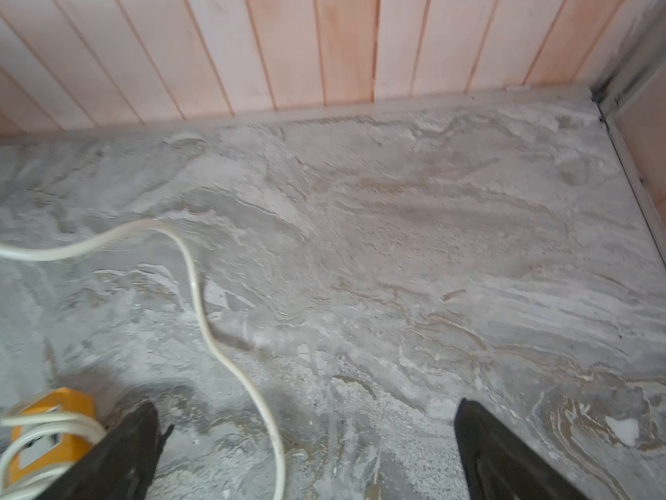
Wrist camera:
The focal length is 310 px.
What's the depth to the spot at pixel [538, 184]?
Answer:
33.7 cm
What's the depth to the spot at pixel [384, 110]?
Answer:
40.4 cm
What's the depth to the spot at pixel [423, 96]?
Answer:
41.1 cm
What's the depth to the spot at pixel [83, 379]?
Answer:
29.6 cm
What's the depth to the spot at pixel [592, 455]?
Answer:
24.8 cm
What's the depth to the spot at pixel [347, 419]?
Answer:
26.7 cm
